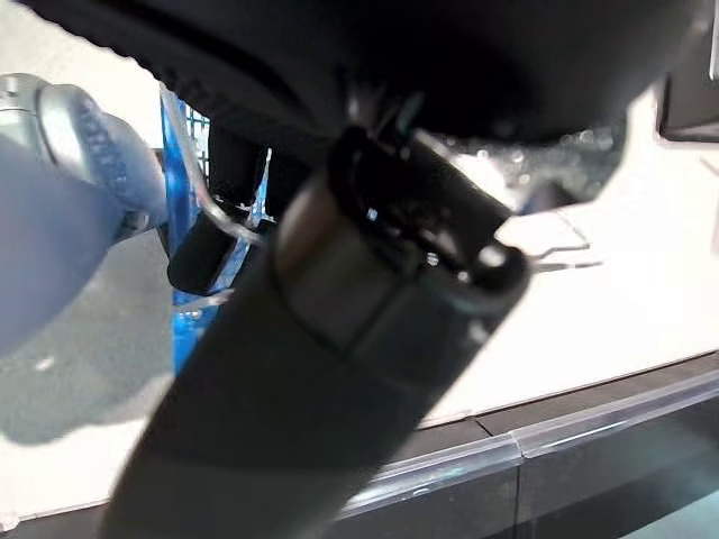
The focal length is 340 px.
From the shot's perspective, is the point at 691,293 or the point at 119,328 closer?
the point at 119,328

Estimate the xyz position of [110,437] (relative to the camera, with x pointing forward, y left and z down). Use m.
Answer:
(0.500, 0.369, 0.225)

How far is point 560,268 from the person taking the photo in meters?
0.672

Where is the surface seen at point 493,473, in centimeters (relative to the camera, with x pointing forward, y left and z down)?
(55.5, -21.9, 30.8)

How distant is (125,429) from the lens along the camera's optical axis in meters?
0.503

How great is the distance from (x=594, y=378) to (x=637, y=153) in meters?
0.482

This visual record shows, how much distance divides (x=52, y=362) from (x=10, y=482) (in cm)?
19.2

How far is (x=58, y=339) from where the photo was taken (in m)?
0.467

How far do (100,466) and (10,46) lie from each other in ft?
1.882

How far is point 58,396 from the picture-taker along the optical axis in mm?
476

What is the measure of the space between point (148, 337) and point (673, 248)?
1.058 metres

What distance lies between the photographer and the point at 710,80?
1.844 feet

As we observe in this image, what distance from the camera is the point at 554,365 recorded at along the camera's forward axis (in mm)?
710

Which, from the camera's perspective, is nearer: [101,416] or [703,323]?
[101,416]

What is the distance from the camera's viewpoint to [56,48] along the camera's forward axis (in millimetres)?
412

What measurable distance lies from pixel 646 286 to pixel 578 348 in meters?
0.220

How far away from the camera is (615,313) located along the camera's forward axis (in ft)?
2.415

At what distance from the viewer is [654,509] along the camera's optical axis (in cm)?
71.0

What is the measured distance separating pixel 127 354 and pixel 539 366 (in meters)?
0.739

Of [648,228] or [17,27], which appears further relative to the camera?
[648,228]

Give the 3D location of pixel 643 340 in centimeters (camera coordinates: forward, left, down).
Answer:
(77.8, -65.5, 12.8)
